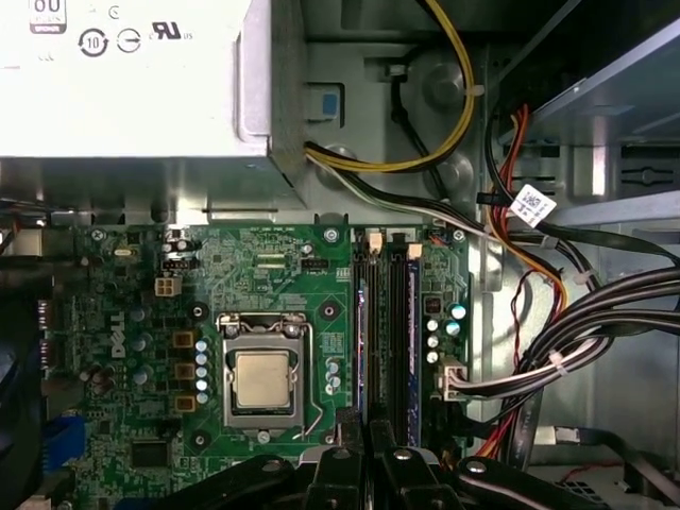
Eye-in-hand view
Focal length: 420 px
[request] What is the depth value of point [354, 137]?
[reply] 9.8 inches.
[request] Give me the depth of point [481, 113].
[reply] 9.6 inches.
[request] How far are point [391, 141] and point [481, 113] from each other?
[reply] 2.1 inches.
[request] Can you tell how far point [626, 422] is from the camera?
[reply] 10.3 inches.
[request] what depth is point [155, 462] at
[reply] 9.5 inches.
